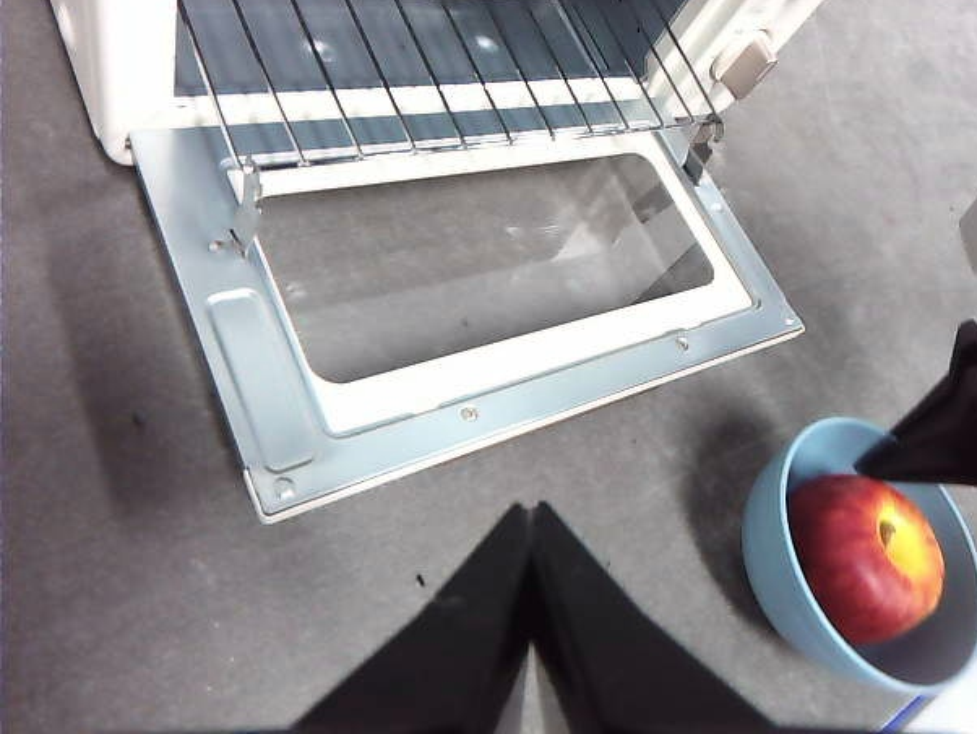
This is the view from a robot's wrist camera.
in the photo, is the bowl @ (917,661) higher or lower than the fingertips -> Lower
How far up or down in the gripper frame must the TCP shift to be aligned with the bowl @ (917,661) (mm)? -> 167 millimetres down
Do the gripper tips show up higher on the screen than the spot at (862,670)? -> Yes
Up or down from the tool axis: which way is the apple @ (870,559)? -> Down
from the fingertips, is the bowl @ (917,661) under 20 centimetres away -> No
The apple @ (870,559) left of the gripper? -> No
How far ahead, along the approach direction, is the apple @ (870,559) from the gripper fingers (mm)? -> 157 millimetres
